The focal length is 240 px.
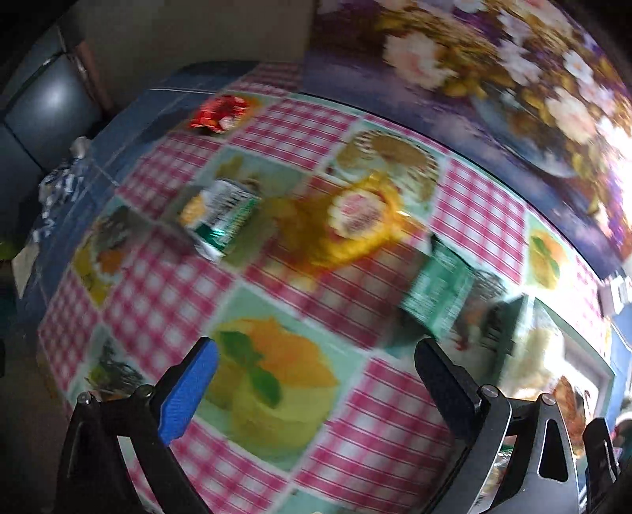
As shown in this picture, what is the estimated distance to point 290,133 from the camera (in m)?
0.25

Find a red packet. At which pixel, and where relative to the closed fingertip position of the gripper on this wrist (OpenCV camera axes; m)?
(219, 113), offset (-0.117, -0.229, 0.104)

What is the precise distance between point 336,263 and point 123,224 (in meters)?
0.26

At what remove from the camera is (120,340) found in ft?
0.57

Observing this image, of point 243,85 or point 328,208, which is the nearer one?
point 328,208

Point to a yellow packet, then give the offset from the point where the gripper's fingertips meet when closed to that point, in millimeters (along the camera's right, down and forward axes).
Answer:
(356, 221), offset (29, -70, 37)

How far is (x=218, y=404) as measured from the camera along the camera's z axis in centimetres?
15.8

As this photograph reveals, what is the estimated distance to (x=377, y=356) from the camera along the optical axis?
170 mm

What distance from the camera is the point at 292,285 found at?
0.19 metres

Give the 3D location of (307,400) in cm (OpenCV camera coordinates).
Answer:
(-0.5, 9.4, 16.0)

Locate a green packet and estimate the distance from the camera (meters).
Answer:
(436, 290), 0.161 meters

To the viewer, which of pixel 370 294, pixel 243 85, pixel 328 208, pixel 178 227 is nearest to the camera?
pixel 328 208

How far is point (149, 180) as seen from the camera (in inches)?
9.49

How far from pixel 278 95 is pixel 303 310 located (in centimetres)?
31.7

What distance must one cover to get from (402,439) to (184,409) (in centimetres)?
15.9

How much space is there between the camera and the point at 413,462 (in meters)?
0.14

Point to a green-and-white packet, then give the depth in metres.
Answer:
(219, 213), 0.185 metres

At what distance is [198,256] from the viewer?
20.2 cm

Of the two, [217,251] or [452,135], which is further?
[452,135]

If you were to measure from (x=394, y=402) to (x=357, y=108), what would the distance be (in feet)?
1.12

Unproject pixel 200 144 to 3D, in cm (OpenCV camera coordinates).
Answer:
(-14.8, -16.5, 25.7)
